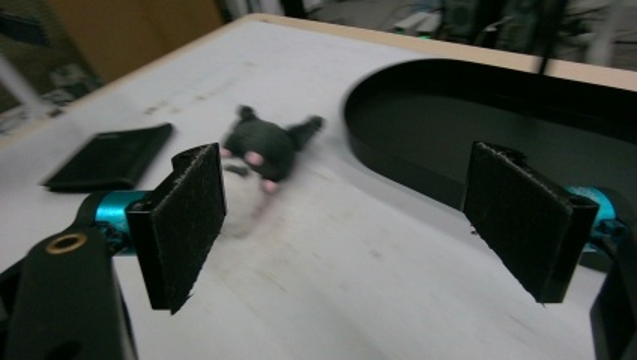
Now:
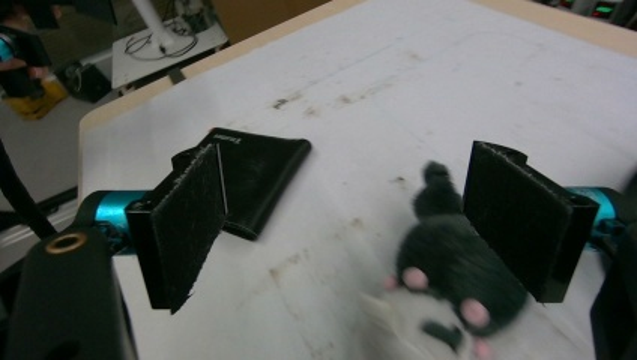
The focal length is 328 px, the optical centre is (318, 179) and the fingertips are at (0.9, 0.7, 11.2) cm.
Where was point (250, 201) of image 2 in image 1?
[127, 166]
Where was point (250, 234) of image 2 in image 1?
[127, 184]
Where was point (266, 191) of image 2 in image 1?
[140, 156]
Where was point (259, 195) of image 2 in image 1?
[134, 161]
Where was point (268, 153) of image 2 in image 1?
[140, 137]
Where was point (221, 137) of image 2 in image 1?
[104, 137]
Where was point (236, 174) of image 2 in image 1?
[118, 153]
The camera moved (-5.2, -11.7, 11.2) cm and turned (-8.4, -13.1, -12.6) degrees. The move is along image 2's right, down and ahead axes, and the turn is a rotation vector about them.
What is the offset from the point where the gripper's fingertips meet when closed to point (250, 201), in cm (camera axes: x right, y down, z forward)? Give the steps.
In image 1: (127, 166)
Lens distortion: small
Without the rotation = (127, 166) rotated by (8.4, 13.1, 12.6) degrees = (225, 90)
Shift in y = 90 − 201 = -111 px
Pixels from centre = 90 − 179 = -89 px
Depth = (focal length × move down − pixels from centre × move ahead) / shift = (328 × (-11.7) − (-89) × 11.2) / (-111) = (-3837.6 − (-996.8)) / (-111) = -2840.8 / (-111) = 25.6 cm
Right of the camera = (x − centre x) × depth / focal length = (250 − 318) × 25.6 / 328 = -5.3 cm
Down from the camera = (y − centre y) × depth / focal length = (201 − 179) × 25.6 / 328 = 1.7 cm
From the fingertips = (right, down, depth) − fingertips = (-5.3, 1.7, 25.6) − (0.9, 0.7, 11.2) = (-6.2, 1.0, 14.4) cm
Between the fingers? no
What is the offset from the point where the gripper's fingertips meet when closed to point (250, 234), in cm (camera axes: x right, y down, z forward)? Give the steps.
In image 1: (127, 184)
Lens distortion: small
Without the rotation = (127, 184) rotated by (8.4, 13.1, 12.6) degrees = (223, 107)
Shift in y = 107 − 234 = -127 px
Pixels from centre = 107 − 179 = -72 px
Depth = (focal length × move down − pixels from centre × move ahead) / shift = (328 × (-11.7) − (-72) × 11.2) / (-127) = (-3837.6 − (-806.4)) / (-127) = -3031.2 / (-127) = 23.9 cm
Right of the camera = (x − centre x) × depth / focal length = (250 − 318) × 23.9 / 328 = -5.0 cm
Down from the camera = (y − centre y) × depth / focal length = (234 − 179) × 23.9 / 328 = 4.0 cm
From the fingertips = (right, down, depth) − fingertips = (-5.0, 4.0, 23.9) − (0.9, 0.7, 11.2) = (-5.9, 3.3, 12.7) cm
Between the fingers? no
